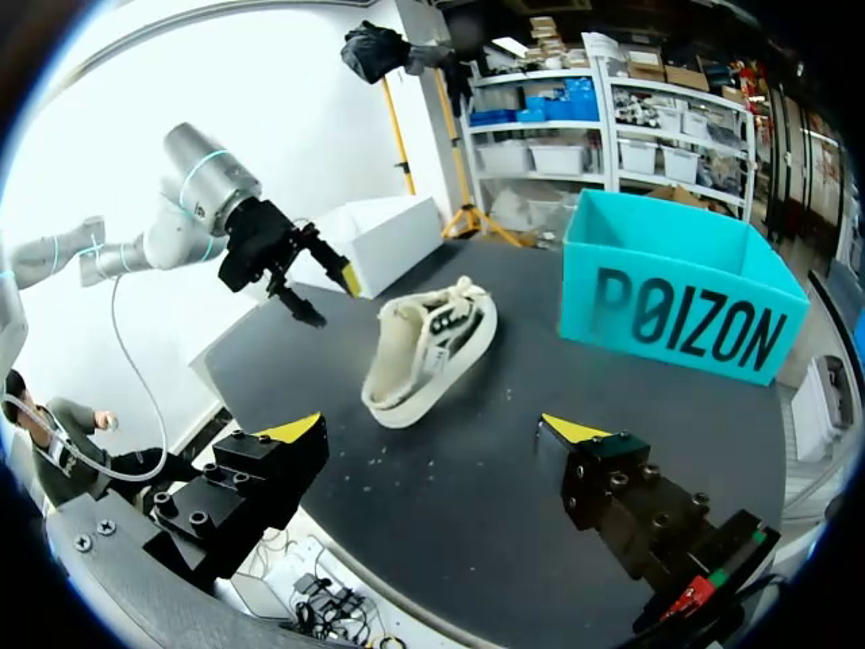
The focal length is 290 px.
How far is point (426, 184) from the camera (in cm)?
234.6
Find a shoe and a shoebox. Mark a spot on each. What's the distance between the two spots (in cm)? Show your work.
Shoe: at (426, 345), depth ≈ 34.5 cm
Shoebox: at (676, 318), depth ≈ 26.5 cm
Offset across the image ≈ 31.6 cm
Depth offset = 34.5 − 26.5 = 8.0 cm
Straight-line distance = √(offset across the image² + depth offset²) = √(31.6² + 8.0²) = 32.6 cm
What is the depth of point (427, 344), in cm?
34.6
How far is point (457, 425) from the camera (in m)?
0.327
